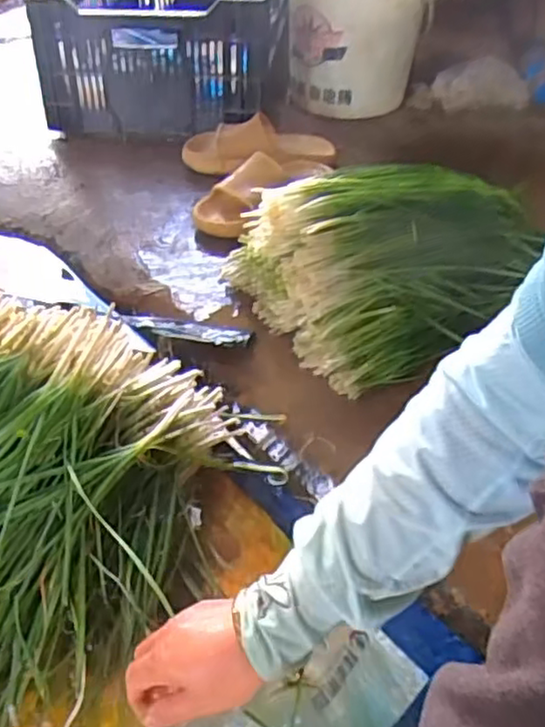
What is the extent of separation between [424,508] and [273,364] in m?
0.39

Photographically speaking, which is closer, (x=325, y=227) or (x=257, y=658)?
(x=257, y=658)

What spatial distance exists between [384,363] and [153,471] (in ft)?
0.92

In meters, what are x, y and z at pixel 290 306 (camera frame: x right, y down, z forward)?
(0.017, -0.065, 0.764)

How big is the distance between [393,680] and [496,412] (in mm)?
294

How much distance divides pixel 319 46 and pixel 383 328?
0.75 m

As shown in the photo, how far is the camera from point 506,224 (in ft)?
2.79

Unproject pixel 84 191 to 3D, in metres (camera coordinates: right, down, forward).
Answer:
(-0.310, -0.281, 1.046)

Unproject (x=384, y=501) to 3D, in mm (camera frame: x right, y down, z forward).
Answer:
(65, 83, 410)

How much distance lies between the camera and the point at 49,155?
113.6cm

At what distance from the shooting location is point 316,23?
1.22 meters

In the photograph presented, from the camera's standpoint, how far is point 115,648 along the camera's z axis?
557 mm

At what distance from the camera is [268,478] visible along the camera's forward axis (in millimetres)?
698

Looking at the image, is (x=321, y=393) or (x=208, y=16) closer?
(x=321, y=393)

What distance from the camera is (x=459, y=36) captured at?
168.5cm

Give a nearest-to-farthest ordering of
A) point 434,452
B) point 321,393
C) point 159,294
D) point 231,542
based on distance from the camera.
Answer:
point 434,452
point 231,542
point 321,393
point 159,294

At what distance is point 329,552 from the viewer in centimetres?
42.1

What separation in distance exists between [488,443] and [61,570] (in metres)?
0.38

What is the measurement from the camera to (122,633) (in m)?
0.56

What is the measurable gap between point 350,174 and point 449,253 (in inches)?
5.80

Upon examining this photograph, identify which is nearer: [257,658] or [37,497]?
[257,658]

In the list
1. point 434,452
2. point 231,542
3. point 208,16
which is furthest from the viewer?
point 208,16

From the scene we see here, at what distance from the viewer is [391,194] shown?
2.461ft
